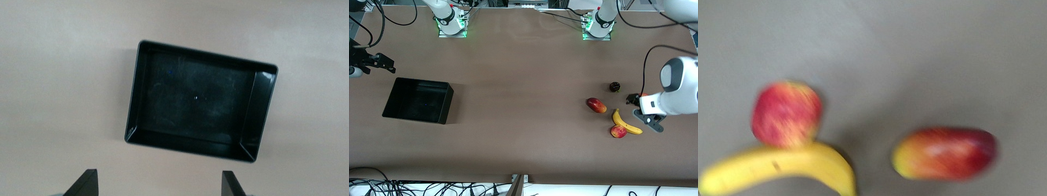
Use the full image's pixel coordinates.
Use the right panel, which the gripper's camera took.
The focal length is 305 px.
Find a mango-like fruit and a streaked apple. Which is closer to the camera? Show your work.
Mango-like fruit: pixel (946, 154), depth: about 33.7 cm
Streaked apple: pixel (787, 114), depth: about 30.5 cm
Depths: 30.5 < 33.7
Closer: streaked apple
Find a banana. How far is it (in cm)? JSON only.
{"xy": [782, 172], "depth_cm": 34.7}
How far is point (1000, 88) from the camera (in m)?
0.375
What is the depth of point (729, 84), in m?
0.354
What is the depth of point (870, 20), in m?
0.346
